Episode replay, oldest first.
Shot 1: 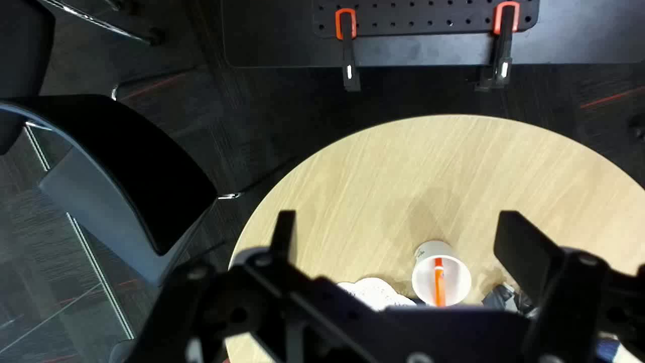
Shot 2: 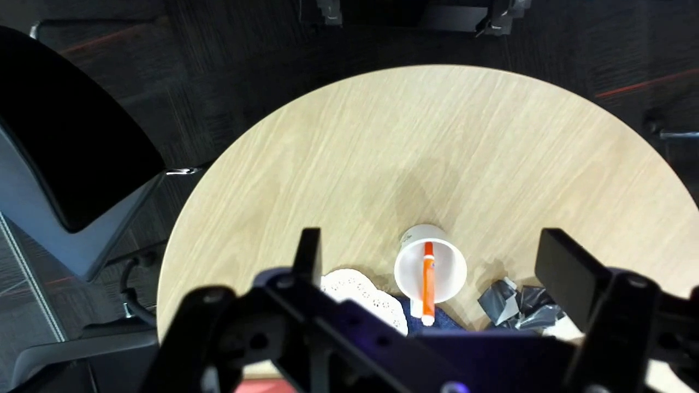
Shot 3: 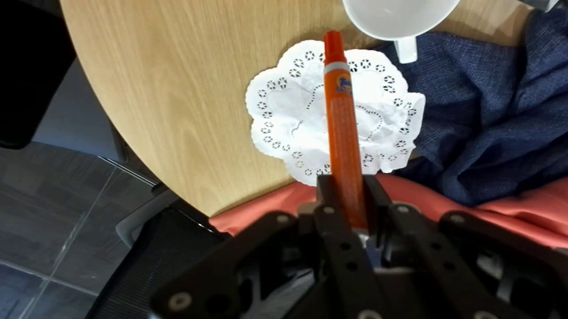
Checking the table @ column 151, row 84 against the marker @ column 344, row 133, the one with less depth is the marker.
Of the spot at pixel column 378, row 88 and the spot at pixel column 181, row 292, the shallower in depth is the spot at pixel column 181, row 292.
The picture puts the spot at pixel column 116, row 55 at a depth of 38 centimeters.
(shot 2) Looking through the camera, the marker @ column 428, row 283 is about 52 centimeters away.
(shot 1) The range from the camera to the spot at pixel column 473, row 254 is 70 centimeters.
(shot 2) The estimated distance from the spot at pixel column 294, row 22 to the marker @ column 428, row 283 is 99 centimeters.
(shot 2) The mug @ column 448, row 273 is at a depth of 57 centimeters.
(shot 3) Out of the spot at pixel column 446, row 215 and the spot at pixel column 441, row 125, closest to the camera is the spot at pixel column 446, row 215.
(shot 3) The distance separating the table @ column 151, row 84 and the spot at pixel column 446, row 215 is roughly 39 centimeters.
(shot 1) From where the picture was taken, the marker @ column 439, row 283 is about 62 centimeters away.
